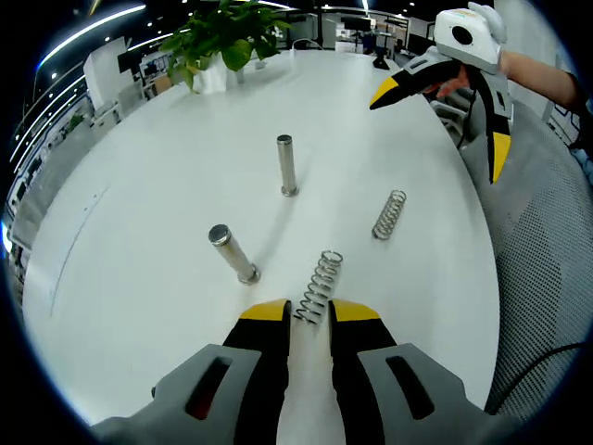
> Taking depth into account, what's the distance between pixel [256, 71] and pixel [304, 273]? Reply in plain English.
The 3D distance between pixel [256, 71] and pixel [304, 273] comes to 30.5 in.
> Taking depth into account, what's the distance between pixel [158, 176] and pixel [308, 98]? Reply in plain English.
The 3D distance between pixel [158, 176] and pixel [308, 98] comes to 12.2 in.
> Taking depth into account, what's the distance between pixel [339, 129] and pixel [423, 265]? Reply in plain English.
The 3D distance between pixel [339, 129] and pixel [423, 265] comes to 8.5 in.
> Could you estimate how far pixel [423, 265] is from the camera? Reply in plain English.
The camera is separated from pixel [423, 265] by 5.4 in.
